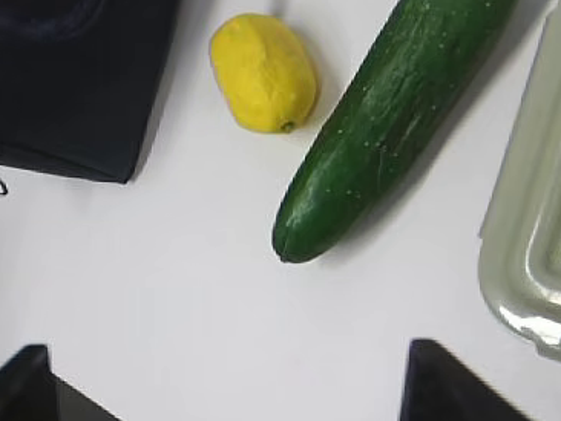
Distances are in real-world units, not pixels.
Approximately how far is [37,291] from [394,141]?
0.28 m

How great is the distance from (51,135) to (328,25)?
0.16 meters

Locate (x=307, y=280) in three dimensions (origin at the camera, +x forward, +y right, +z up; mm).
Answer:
(376, 13, -35)

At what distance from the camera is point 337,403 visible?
357 millimetres

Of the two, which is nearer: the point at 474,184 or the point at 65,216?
the point at 474,184

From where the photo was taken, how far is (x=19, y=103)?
376mm

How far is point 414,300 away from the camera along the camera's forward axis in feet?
1.12

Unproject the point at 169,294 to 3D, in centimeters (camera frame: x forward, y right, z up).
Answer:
(42.8, -6.4, -4.9)

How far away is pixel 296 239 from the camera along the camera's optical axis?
0.34 metres

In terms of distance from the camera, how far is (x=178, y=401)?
0.41 metres

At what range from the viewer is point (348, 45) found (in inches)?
15.05

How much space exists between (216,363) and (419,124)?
0.552ft

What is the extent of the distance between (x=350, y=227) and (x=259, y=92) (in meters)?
0.08

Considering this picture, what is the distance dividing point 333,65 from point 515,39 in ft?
0.30

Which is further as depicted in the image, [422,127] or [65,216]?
[65,216]

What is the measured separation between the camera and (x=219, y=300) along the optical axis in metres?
0.41

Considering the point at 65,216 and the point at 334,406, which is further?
the point at 65,216

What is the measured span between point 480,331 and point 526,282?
0.07 m

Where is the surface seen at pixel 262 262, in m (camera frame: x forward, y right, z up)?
(0.393, -0.009, -0.027)

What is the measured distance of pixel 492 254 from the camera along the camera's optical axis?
267 mm

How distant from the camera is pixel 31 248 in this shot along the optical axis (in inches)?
19.95
